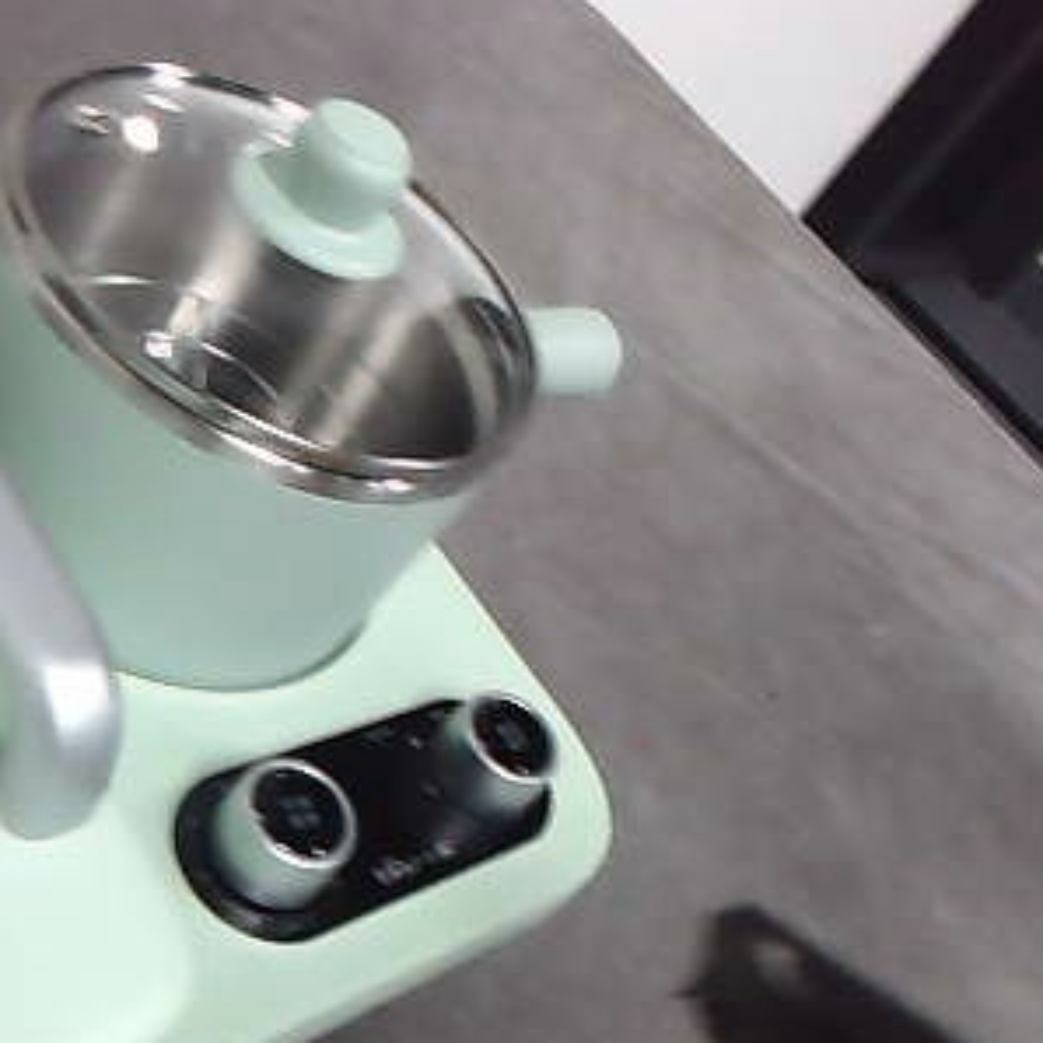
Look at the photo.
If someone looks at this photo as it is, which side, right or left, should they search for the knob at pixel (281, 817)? left
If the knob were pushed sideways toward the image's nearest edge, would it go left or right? left
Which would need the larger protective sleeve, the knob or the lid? the lid
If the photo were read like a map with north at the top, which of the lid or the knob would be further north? the lid
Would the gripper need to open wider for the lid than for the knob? yes
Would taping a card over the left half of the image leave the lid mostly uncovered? no
